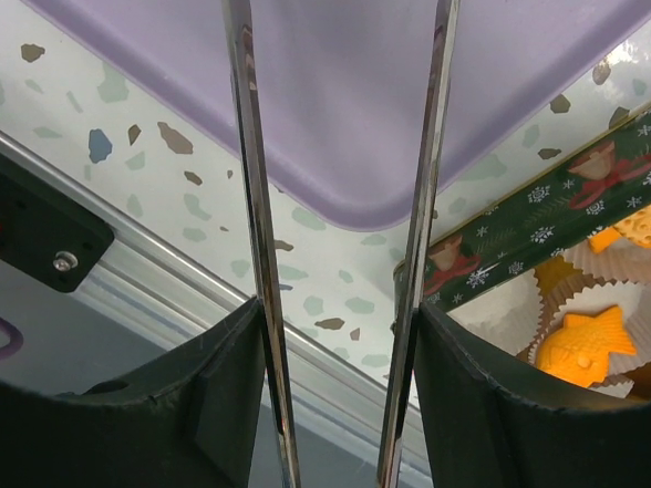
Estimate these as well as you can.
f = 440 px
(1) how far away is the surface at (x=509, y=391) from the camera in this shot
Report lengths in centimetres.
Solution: Roughly 6.7 centimetres.
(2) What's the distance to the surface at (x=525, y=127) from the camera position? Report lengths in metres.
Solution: Roughly 0.201 metres.
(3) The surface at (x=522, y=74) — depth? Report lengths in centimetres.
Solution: Roughly 18.2 centimetres.
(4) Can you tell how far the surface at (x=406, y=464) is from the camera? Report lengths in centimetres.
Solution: Roughly 40.5 centimetres.
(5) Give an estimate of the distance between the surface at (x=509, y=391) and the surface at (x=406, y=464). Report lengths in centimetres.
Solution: Roughly 38.9 centimetres.
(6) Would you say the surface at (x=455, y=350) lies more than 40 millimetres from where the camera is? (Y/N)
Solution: Y.
